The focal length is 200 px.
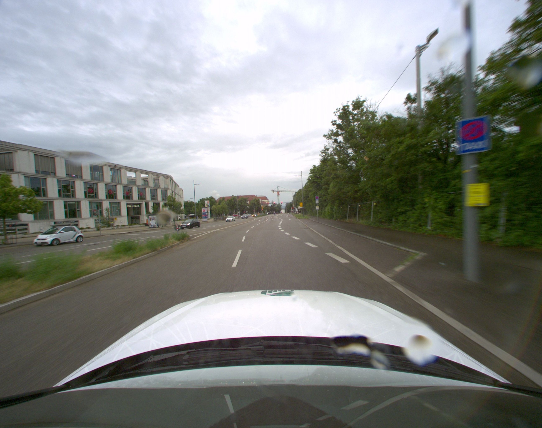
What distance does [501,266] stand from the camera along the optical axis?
458 cm

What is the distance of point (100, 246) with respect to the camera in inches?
505

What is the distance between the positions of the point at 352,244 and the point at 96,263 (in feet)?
30.5

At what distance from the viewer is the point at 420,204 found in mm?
10911

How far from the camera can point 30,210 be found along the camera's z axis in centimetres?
1832

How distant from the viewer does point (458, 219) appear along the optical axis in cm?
846

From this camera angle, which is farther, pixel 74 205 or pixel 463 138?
pixel 74 205

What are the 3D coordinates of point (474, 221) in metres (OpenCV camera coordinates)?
(8.31, 0.35, 8.43)

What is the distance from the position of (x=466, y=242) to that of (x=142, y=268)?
36.1 feet

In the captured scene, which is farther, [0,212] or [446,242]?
[0,212]

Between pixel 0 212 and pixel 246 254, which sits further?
pixel 0 212

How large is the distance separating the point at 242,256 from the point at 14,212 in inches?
867

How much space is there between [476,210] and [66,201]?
188ft

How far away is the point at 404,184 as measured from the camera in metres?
13.7

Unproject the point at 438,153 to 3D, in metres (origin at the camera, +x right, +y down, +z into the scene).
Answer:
(8.80, -3.11, 10.87)

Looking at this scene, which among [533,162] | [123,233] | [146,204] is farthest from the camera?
[146,204]

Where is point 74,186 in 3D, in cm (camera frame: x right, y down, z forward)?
(-3970, -508, 4031)

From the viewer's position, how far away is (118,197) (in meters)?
48.8

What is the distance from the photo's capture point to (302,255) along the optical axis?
7179mm

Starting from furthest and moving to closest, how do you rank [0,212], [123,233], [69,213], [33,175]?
[69,213]
[33,175]
[123,233]
[0,212]

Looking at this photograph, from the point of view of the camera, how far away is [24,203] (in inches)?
677

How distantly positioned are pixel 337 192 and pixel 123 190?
52.5 m

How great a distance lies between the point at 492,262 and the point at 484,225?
3.03 m
